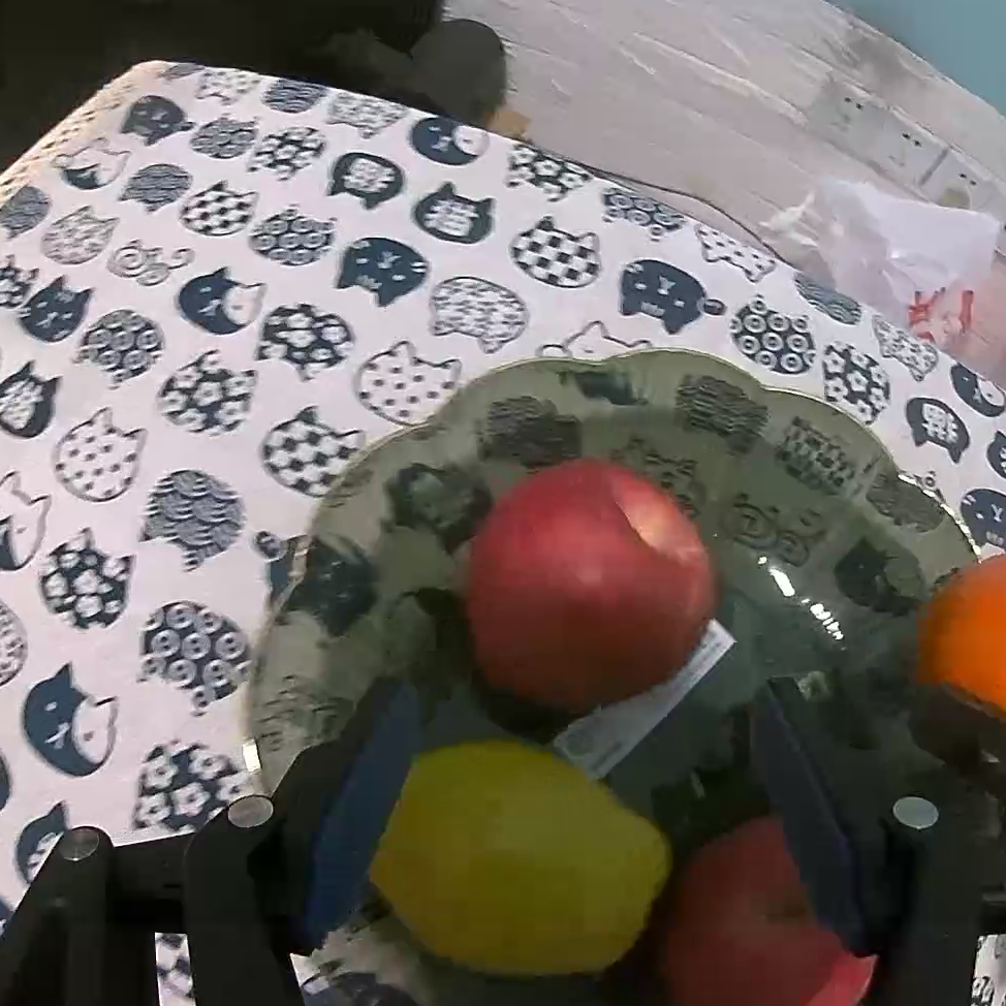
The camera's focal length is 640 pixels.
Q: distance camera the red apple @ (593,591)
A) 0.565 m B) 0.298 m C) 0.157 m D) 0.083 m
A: C
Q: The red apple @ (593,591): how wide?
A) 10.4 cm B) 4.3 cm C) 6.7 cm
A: C
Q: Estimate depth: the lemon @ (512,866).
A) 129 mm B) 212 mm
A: A
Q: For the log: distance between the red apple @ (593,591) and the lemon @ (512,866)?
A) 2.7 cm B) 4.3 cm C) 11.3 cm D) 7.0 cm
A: D
